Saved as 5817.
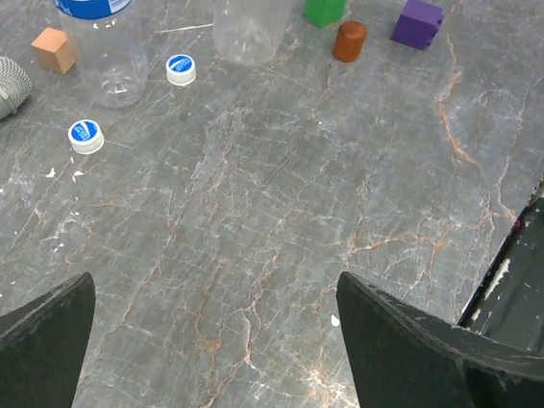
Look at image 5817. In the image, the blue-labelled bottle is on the left.
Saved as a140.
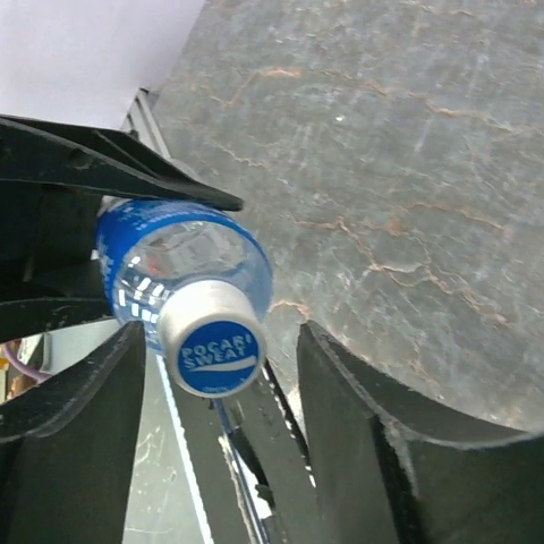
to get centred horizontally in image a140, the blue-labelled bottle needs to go right.
